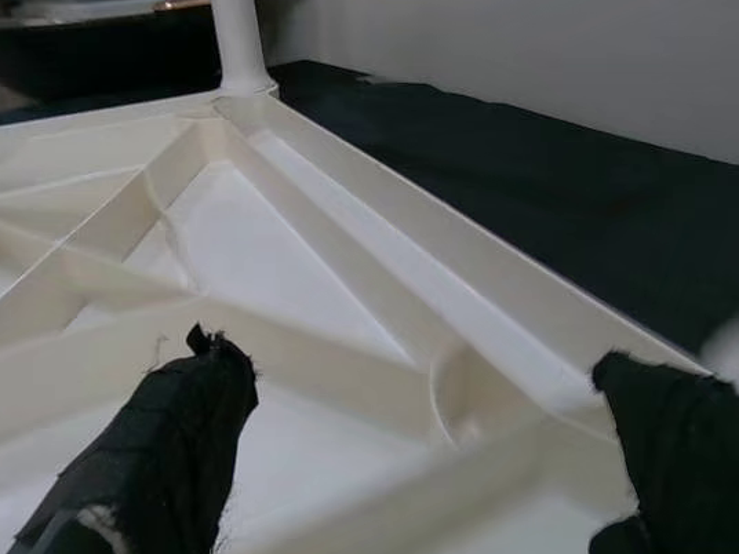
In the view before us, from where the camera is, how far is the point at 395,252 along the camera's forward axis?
28.1cm

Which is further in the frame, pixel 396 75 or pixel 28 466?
pixel 396 75

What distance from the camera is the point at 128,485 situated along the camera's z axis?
0.061m

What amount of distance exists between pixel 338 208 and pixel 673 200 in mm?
200

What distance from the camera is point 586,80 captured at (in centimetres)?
46.8

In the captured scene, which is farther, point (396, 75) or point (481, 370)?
point (396, 75)

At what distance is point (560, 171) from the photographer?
37.5 centimetres

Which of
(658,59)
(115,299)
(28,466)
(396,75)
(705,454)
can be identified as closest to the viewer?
(705,454)

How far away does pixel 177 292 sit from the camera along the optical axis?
0.238m

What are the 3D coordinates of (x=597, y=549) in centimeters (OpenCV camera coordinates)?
(3.7, 4.4, 8.7)

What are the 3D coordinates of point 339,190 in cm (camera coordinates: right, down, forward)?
(-1.8, -5.2, 34.6)

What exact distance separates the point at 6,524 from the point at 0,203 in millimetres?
230

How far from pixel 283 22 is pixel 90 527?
728 millimetres

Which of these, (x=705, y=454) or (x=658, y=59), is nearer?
(x=705, y=454)

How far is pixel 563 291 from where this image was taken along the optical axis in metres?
0.213

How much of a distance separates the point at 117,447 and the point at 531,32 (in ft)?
1.694

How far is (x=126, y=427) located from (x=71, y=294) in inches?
8.06

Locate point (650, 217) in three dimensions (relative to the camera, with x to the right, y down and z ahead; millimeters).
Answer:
(159, -34, 313)

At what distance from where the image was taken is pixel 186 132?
414mm

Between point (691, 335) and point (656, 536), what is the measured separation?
0.527 ft

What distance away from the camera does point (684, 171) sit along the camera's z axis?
14.39 inches

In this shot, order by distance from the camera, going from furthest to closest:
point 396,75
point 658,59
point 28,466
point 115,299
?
1. point 396,75
2. point 658,59
3. point 115,299
4. point 28,466

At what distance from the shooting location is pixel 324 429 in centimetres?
18.2
